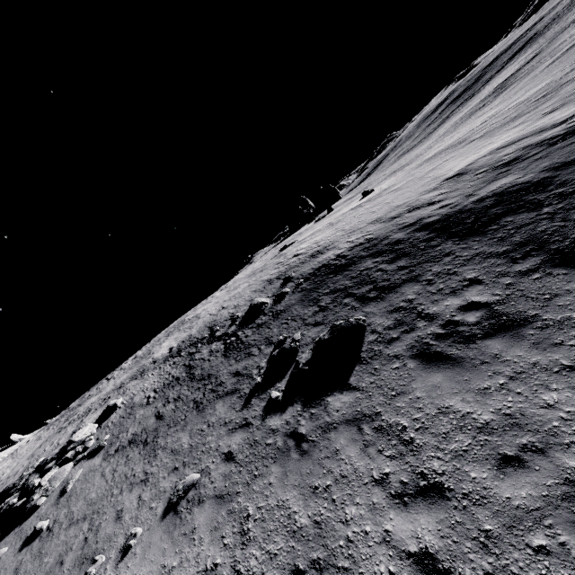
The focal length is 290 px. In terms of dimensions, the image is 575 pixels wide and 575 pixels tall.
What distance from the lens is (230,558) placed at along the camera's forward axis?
20.0 ft

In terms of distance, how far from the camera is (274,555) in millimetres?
5637

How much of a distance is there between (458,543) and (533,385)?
3005mm

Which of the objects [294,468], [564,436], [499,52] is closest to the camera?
[564,436]

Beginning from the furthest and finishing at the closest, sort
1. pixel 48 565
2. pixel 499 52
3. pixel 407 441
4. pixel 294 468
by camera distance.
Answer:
pixel 499 52, pixel 48 565, pixel 294 468, pixel 407 441

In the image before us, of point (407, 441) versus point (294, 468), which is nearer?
point (407, 441)

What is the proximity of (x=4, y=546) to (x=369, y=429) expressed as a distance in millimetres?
14892

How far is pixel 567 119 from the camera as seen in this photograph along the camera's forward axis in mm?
13102

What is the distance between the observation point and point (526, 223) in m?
9.07

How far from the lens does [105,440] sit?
1402cm

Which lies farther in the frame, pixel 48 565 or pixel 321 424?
pixel 48 565

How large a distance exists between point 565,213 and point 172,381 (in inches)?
704

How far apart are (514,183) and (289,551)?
46.5 ft

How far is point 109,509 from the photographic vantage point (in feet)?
31.6

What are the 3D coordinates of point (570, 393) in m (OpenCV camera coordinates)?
(4.78, 1.80, 4.85)

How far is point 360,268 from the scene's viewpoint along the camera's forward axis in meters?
14.0

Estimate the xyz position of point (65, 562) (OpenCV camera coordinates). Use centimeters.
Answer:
(-668, 828, 864)

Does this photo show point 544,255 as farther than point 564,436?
Yes

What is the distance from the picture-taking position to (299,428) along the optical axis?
800 cm

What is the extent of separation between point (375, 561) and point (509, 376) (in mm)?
4152

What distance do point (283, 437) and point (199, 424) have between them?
4.50 m

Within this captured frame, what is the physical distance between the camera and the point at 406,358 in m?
7.72

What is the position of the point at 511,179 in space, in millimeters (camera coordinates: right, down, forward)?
(9301, -4492, 11930)
